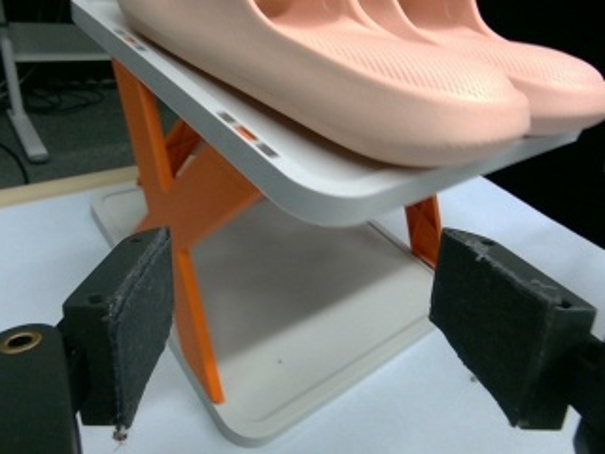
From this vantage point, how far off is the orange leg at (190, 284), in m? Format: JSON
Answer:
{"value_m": 0.220}
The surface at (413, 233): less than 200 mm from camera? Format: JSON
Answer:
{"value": false}
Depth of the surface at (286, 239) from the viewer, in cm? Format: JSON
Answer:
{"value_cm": 36.4}
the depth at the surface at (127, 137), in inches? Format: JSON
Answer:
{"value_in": 68.3}
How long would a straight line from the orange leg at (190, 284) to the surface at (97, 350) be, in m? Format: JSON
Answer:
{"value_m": 0.158}
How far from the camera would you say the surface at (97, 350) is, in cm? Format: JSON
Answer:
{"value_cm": 6.4}
